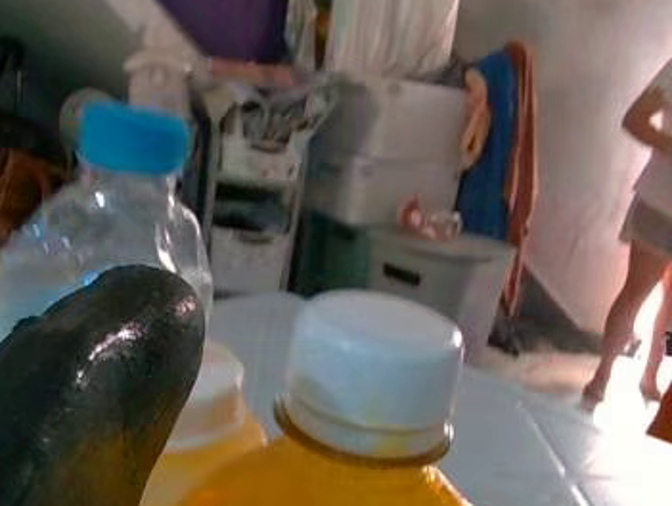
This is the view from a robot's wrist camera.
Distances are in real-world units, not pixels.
<question>Let me check the distance from pixel [150, 227] to pixel [169, 225].</question>
<answer>0.6 cm.</answer>
<question>Let me check the distance from pixel [324, 489] to pixel [514, 426].</question>
<answer>48.6 cm.</answer>
<question>Let me check the distance from pixel [92, 447] to pixel [144, 186].</question>
<answer>14.6 cm.</answer>
<question>depth of pixel [92, 447]</question>
<answer>6.9 cm.</answer>
<question>Pixel [324, 489] — depth?</question>
<answer>13.0 cm.</answer>
